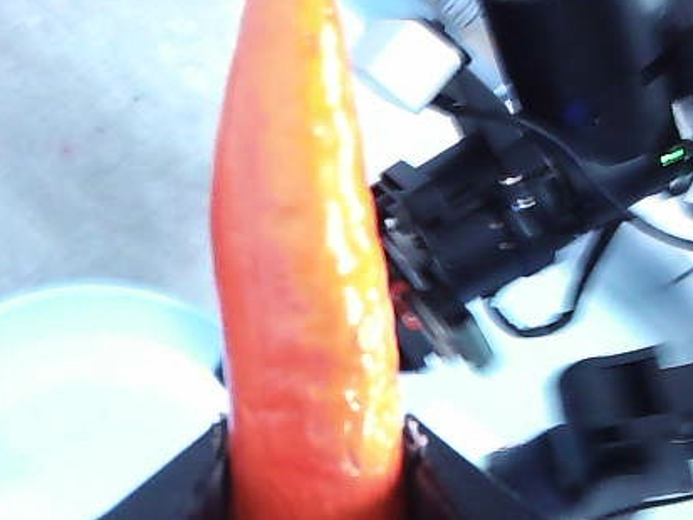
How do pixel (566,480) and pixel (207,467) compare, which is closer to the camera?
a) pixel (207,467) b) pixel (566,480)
a) pixel (207,467)
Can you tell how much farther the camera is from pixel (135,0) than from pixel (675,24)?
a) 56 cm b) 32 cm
b) 32 cm
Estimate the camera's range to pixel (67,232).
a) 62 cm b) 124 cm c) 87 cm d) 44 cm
d) 44 cm
